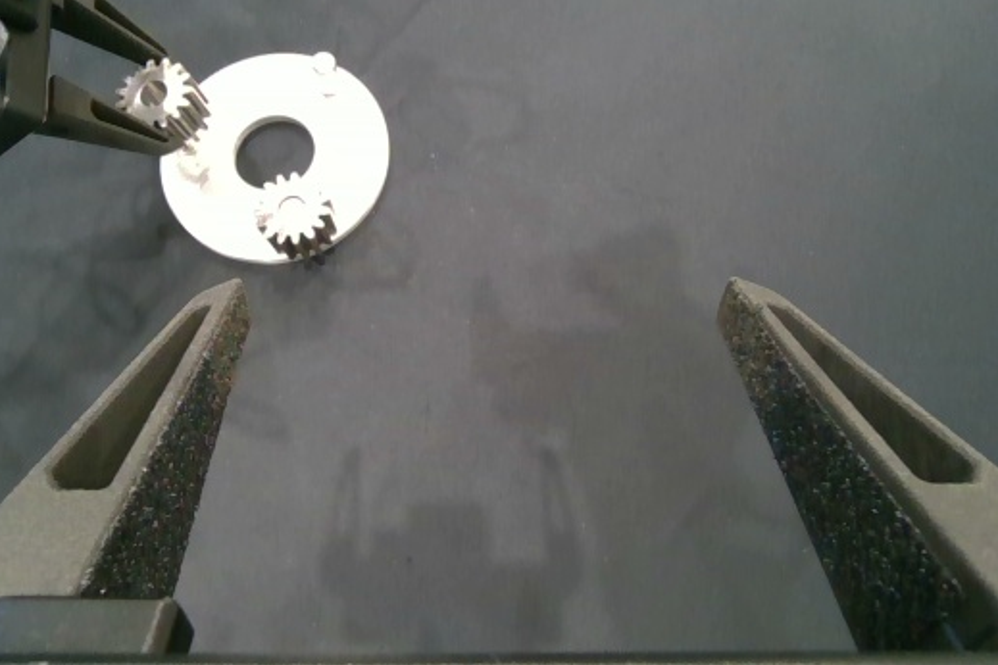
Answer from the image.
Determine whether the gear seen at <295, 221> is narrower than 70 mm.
yep
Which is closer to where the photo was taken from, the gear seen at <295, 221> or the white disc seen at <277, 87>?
gear
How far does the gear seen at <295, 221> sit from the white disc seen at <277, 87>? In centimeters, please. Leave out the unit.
11.0
